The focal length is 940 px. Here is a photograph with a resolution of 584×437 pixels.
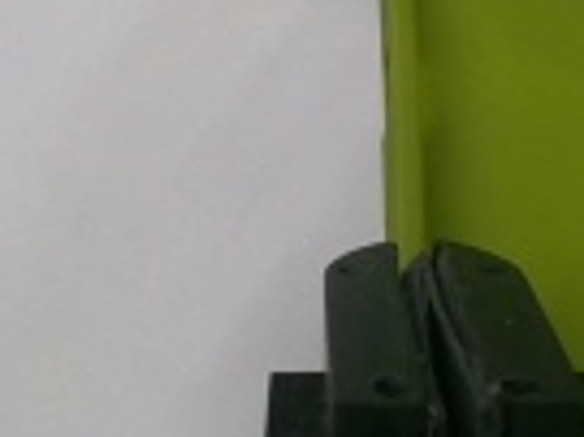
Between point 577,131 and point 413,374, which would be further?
point 577,131

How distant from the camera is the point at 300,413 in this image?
0.278 feet

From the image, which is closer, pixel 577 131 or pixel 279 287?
pixel 577 131

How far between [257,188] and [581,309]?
208 mm

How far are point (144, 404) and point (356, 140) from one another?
10.3 cm

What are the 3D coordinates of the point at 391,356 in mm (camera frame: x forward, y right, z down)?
(81, 9, 12)

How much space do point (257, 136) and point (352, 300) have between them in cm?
22.8

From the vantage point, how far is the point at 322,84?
0.32m

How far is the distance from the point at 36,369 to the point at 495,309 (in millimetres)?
241

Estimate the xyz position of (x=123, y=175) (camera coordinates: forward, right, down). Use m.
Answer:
(0.334, -0.059, -0.015)

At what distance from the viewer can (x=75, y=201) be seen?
0.34 meters

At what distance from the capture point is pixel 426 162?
0.357 ft

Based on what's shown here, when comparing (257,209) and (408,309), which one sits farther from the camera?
(257,209)

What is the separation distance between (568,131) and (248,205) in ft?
0.64

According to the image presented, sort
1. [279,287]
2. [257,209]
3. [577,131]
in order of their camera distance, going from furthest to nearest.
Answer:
[257,209], [279,287], [577,131]

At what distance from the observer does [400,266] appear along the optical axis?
3.85 inches

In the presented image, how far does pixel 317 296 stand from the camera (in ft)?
0.88

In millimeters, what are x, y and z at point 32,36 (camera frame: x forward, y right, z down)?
(411, -111, -78)

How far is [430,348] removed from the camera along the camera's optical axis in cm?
8.8

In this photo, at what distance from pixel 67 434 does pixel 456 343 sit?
220 millimetres

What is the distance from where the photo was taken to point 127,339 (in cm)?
29.0

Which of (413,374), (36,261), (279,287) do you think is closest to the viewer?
(413,374)

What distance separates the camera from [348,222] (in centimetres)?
27.8
